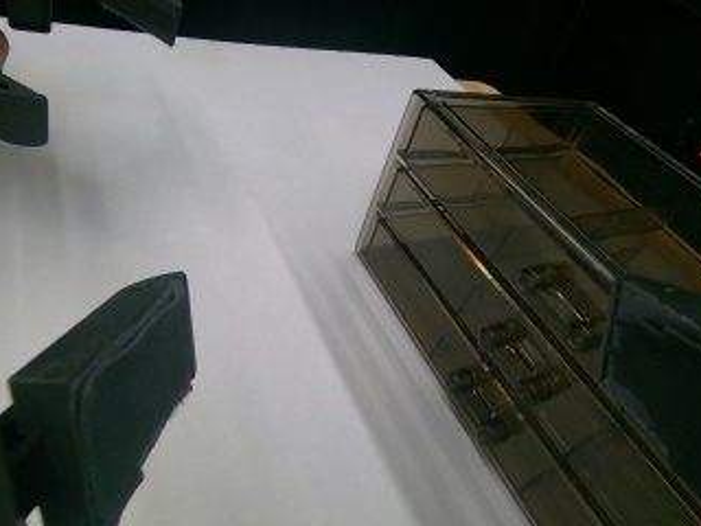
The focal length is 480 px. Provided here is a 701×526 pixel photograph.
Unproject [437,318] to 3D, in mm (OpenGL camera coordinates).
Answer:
(42, -27, -229)

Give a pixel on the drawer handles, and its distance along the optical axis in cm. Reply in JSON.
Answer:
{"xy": [518, 358], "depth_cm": 18.8}

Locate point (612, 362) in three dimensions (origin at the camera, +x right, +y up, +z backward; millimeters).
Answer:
(49, -19, -89)

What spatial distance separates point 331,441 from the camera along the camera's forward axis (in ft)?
0.65

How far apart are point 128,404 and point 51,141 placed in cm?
27.9

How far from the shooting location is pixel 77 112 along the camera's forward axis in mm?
312

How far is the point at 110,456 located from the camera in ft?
0.21

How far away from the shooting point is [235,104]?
1.233 ft

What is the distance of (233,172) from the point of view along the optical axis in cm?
31.2

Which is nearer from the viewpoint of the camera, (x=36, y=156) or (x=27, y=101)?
(x=27, y=101)

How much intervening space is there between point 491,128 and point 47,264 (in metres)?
0.23

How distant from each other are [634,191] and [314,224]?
0.18m

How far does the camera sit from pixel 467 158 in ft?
0.66

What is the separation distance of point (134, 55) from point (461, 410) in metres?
0.37

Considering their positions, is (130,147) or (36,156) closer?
(36,156)

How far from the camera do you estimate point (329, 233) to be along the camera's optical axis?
0.964 ft

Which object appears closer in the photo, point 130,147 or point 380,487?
point 380,487

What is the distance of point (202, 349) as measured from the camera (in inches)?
8.37
